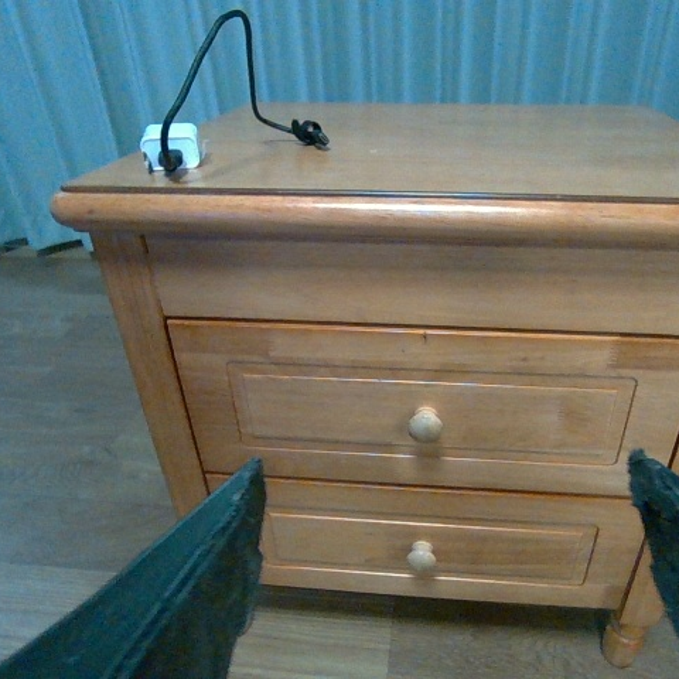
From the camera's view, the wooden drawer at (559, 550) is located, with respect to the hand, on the right.
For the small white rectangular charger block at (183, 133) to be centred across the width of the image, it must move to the right.
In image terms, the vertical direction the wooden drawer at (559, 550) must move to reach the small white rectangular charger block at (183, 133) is up.
